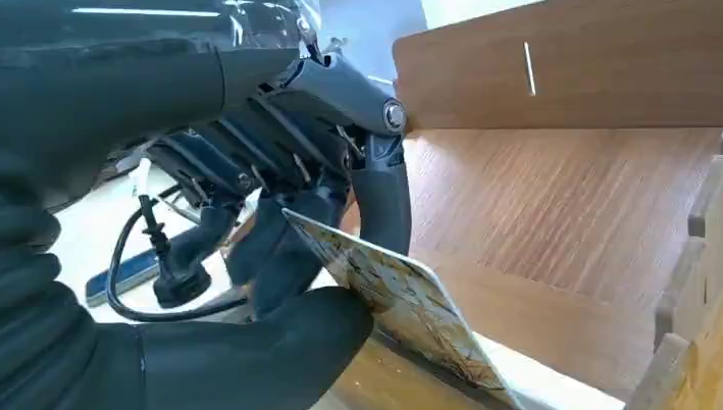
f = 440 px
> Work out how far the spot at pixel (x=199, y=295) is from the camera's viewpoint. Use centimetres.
Approximately 29.3 centimetres.
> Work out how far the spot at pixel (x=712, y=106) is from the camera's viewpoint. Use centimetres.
Approximately 17.1 centimetres.
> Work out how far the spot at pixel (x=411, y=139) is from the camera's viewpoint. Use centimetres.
Approximately 29.1 centimetres.
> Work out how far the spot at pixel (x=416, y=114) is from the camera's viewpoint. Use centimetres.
Approximately 28.9 centimetres.
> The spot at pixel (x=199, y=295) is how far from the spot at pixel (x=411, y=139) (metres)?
Approximately 0.176 metres.
